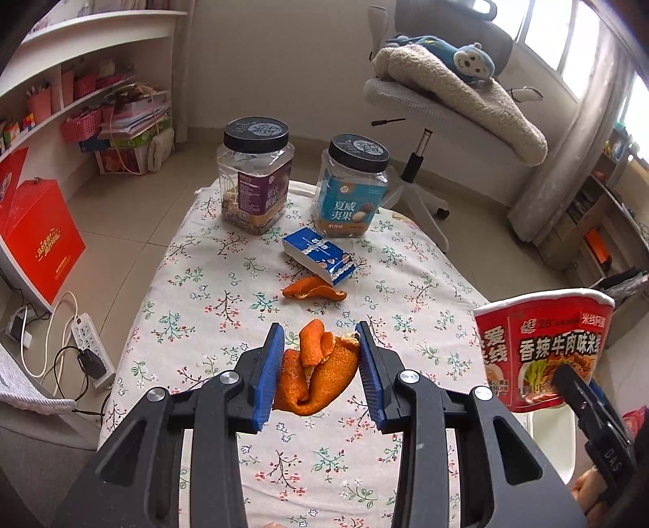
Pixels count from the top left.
Work out which of the spot at pixel (312, 123) and the spot at pixel (435, 254) is closer to the camera. Tell me briefly.
The spot at pixel (435, 254) is in front.

Please report the distance between the lens and the spot at pixel (264, 389). Give it in centimetres. Tell me briefly.
About 7.6 centimetres from the camera.

From the camera, how far is the spot at pixel (410, 254) in centimetres? Tell me briefly.
About 44.5 centimetres.

Identify whichever of the spot at pixel (453, 137) and the spot at pixel (237, 418) lies farther from the camera. Tell me briefly.
That's the spot at pixel (453, 137).

